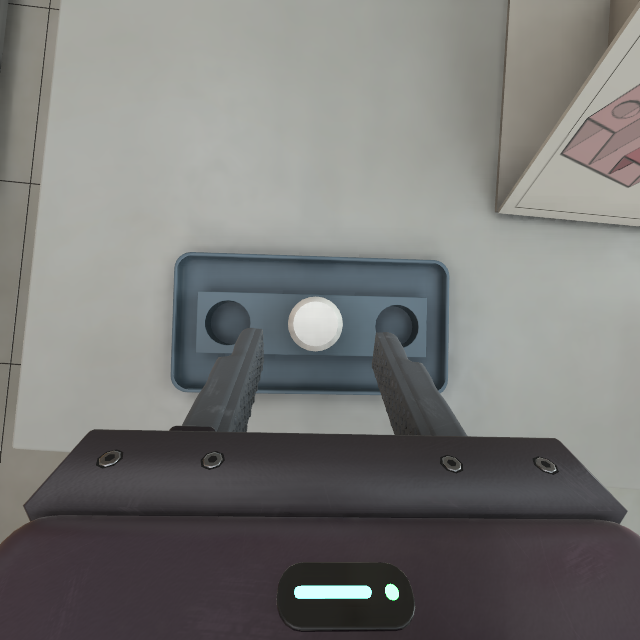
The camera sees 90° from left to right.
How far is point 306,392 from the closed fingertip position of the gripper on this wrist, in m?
0.077

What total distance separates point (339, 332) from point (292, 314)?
2.7cm

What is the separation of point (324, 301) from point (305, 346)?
26mm

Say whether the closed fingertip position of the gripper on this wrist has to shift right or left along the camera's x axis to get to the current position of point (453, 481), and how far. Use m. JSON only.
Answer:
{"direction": "right", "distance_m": 0.027}

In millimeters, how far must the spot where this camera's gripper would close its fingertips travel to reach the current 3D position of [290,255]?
94

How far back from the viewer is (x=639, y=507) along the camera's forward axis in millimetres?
1160

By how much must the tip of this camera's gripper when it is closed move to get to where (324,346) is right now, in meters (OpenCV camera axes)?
(0.003, 0.000, 0.007)

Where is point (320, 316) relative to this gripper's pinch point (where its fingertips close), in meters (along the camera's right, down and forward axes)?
(0.001, -0.016, 0.006)

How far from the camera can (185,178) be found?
243mm

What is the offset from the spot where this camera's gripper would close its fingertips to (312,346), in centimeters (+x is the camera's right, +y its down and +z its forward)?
(-0.3, 0.0, 0.5)

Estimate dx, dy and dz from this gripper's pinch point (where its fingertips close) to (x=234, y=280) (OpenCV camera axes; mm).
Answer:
(-63, -44, 76)

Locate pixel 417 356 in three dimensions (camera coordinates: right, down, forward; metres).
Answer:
(0.070, 0.026, 0.229)

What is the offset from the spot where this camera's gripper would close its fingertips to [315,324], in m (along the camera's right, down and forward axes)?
(-0.002, -0.012, 0.005)

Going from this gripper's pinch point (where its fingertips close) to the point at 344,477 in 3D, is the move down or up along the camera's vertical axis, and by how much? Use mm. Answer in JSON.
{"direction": "down", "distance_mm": 17}

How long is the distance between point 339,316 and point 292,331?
1.04 inches

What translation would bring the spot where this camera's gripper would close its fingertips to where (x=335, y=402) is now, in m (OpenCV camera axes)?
(0.012, 0.049, 0.081)

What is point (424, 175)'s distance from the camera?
25.1 cm

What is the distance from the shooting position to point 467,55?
0.255 metres

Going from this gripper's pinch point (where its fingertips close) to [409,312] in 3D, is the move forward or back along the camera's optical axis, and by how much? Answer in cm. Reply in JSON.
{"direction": "forward", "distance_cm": 7.4}

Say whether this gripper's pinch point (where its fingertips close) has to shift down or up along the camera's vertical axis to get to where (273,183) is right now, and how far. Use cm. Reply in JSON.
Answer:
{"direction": "up", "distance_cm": 11.9}
